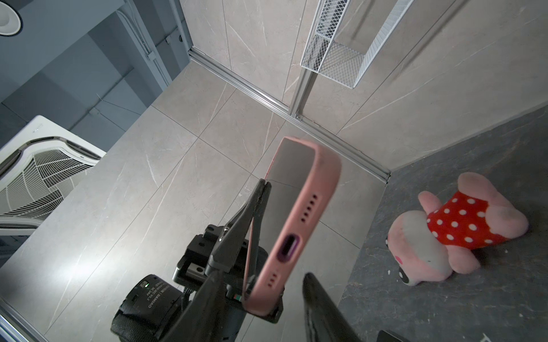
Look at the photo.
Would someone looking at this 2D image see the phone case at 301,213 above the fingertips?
yes

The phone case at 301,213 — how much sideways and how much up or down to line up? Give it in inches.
0.5 in right, then 1.8 in up

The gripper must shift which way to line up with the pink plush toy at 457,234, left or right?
right

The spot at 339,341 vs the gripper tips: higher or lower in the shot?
lower

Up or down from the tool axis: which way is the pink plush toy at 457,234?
down

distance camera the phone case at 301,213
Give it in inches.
about 2.7 in

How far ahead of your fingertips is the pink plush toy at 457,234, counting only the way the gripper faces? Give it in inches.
about 6.3 in

